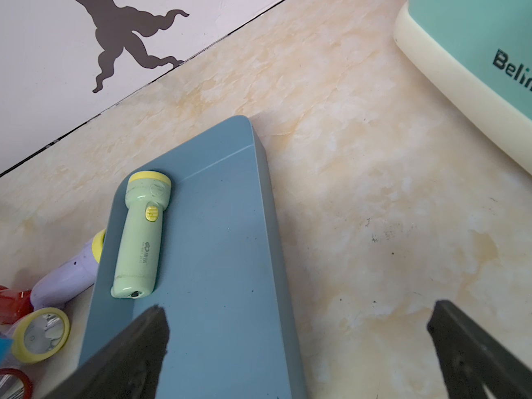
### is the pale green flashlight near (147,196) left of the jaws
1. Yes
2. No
1.

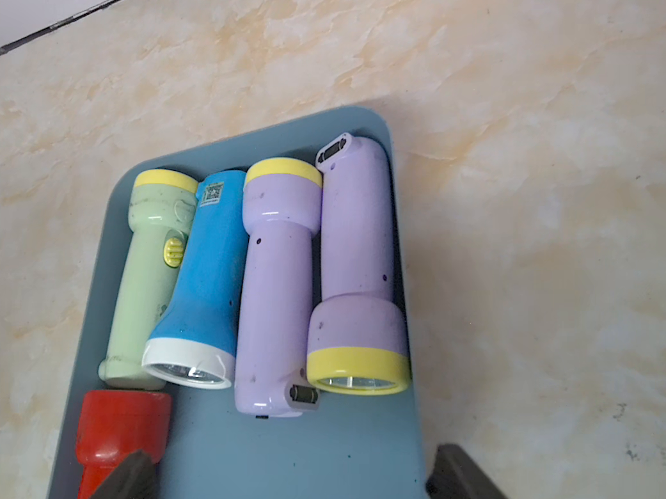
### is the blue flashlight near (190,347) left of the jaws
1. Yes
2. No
1.

